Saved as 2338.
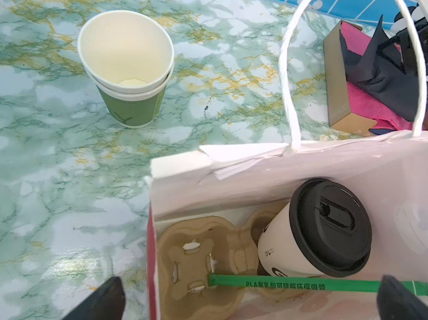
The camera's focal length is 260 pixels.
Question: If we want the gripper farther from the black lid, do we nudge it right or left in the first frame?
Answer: left

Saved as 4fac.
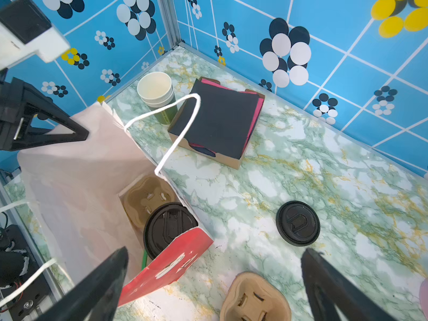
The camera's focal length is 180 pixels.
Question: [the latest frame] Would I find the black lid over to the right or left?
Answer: right

